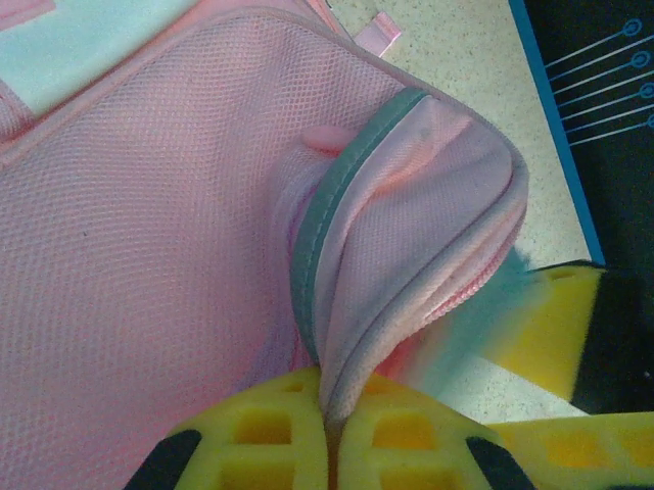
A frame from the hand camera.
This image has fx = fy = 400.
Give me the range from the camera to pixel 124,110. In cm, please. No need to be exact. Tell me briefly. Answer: 14 centimetres, roughly.
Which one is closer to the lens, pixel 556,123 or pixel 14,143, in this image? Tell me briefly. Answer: Pixel 14,143, I think.
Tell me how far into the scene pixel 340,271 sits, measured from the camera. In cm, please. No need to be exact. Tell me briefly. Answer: Around 9 centimetres.
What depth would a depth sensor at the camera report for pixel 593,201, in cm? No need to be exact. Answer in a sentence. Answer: It's roughly 56 centimetres from the lens.
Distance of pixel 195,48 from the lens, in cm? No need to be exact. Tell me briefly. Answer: Around 15 centimetres.
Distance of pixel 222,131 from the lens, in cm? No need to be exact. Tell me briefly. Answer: About 15 centimetres from the camera.
